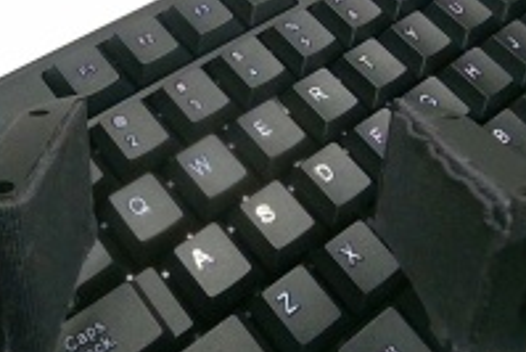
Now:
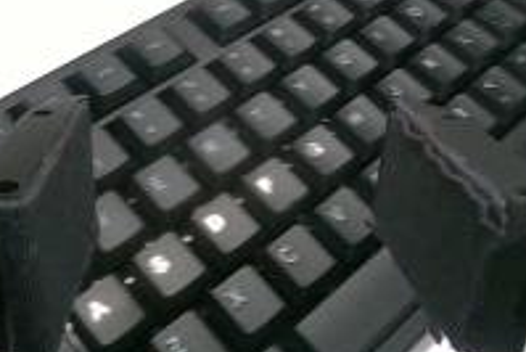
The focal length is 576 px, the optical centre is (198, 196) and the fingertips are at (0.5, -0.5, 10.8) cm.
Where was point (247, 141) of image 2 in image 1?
[301, 123]
